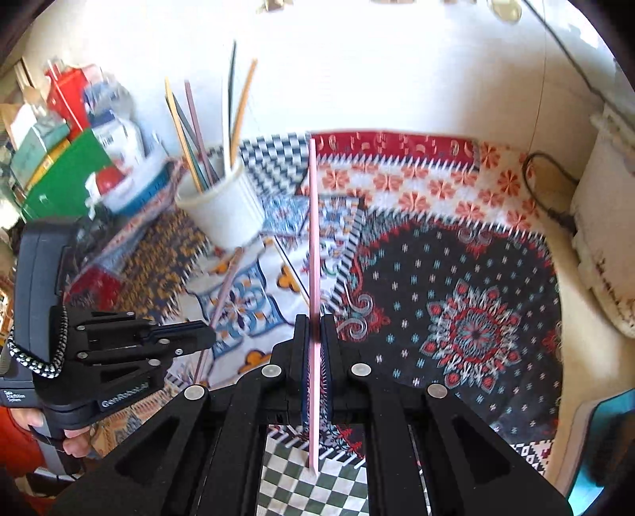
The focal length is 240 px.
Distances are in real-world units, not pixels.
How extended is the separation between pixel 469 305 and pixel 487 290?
2.9cm

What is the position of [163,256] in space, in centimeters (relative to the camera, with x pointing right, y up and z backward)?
(-23.3, 1.0, -33.9)

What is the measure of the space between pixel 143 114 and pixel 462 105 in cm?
60.5

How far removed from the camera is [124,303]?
30.8cm

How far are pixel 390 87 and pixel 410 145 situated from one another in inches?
3.46

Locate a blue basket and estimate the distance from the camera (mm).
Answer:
(150,189), 411 mm

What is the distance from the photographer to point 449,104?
0.768ft

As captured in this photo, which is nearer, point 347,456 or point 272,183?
point 347,456

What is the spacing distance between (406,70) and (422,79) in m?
0.024

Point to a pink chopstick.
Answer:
(312,238)

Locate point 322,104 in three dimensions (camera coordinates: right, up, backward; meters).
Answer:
(0.018, 0.229, -0.302)

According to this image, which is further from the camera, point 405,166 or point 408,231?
point 405,166

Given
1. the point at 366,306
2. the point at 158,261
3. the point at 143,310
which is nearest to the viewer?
the point at 366,306

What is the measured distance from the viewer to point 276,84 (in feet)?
0.950

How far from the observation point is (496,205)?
243mm

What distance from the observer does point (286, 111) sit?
32.9cm

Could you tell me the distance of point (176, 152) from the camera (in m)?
0.464

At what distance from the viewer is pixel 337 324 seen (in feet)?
0.722

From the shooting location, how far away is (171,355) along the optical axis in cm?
13.8
